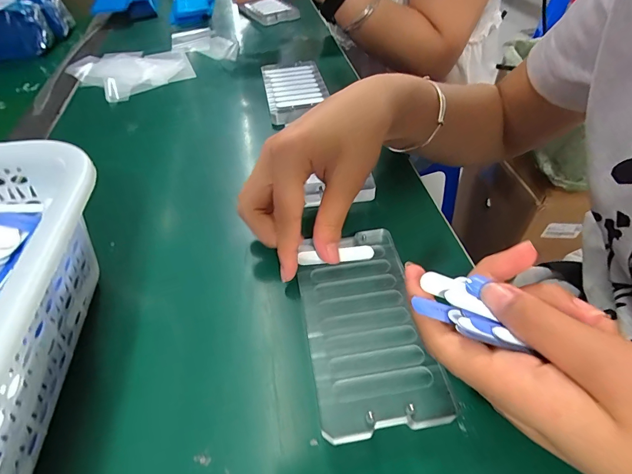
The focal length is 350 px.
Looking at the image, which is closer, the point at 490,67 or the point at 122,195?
the point at 122,195

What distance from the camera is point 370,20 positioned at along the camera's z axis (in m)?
0.480

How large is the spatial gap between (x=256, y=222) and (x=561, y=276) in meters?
0.283

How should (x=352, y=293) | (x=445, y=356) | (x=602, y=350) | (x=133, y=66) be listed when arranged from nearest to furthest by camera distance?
(x=602, y=350), (x=445, y=356), (x=352, y=293), (x=133, y=66)

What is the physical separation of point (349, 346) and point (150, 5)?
0.679m

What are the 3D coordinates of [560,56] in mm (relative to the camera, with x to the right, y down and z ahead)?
(188, -139, 268)

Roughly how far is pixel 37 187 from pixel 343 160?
0.613ft

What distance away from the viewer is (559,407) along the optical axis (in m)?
0.124

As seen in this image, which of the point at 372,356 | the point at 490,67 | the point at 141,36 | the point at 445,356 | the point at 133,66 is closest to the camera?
the point at 445,356

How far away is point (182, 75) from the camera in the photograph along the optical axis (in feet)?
1.455

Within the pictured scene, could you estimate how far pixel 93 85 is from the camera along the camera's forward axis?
43.6 centimetres

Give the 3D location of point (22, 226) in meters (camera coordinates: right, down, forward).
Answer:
(-0.169, -0.006, 0.200)

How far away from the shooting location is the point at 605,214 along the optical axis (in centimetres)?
23.1

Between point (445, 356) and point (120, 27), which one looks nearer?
point (445, 356)

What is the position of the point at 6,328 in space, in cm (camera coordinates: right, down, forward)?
(-11.2, 3.3, 12.5)

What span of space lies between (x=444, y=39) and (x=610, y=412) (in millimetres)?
515

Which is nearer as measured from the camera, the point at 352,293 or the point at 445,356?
the point at 445,356

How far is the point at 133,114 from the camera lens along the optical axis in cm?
38.6

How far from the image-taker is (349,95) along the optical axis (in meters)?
0.234

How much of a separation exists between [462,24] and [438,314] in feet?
1.615

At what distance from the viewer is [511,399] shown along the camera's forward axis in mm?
134

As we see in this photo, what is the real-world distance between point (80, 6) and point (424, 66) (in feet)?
2.609

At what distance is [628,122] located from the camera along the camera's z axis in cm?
21.3
